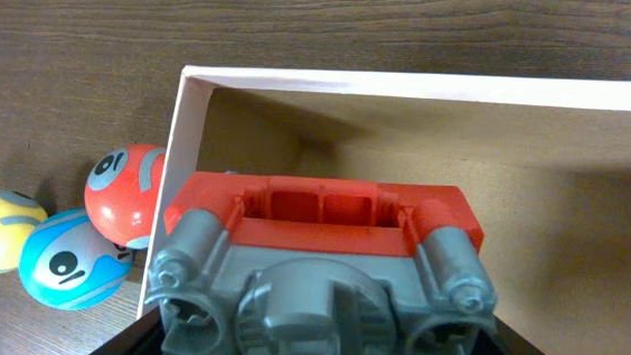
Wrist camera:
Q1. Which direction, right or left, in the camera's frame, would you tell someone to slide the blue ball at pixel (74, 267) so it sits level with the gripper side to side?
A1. Right

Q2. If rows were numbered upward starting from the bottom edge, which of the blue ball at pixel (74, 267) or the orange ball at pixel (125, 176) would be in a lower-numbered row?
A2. The blue ball

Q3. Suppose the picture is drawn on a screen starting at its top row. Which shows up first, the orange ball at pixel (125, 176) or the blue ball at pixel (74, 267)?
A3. The orange ball

